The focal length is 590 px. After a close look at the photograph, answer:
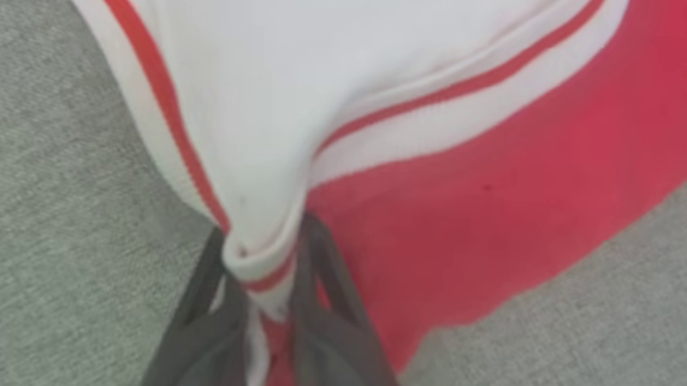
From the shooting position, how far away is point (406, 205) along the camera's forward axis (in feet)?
0.403

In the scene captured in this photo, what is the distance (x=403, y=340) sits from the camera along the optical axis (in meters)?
0.135

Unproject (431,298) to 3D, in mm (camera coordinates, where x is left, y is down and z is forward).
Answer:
(-19, 23, 132)

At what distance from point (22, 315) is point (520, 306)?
115 millimetres

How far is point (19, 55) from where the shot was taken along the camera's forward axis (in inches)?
4.74

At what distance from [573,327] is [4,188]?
0.449 ft

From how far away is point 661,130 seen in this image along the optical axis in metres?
0.140

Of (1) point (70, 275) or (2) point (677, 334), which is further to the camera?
(2) point (677, 334)

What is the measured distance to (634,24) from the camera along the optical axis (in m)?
0.136

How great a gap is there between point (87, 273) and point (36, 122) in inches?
1.36

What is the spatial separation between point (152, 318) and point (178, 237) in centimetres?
1.9

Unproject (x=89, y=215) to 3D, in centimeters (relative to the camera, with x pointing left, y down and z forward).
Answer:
(5.5, 0.5, 12.3)

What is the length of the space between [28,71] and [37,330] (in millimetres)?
56

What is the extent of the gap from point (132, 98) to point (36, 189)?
0.096ft

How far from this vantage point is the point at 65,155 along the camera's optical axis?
0.401 ft

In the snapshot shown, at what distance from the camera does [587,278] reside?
0.149m

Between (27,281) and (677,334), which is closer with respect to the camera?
(27,281)

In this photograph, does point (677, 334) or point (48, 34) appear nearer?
point (48, 34)

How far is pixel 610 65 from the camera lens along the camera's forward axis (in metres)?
0.133

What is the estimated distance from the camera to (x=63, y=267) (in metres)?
0.123

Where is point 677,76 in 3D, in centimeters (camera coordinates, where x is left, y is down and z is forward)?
(-7.7, -2.7, 14.0)
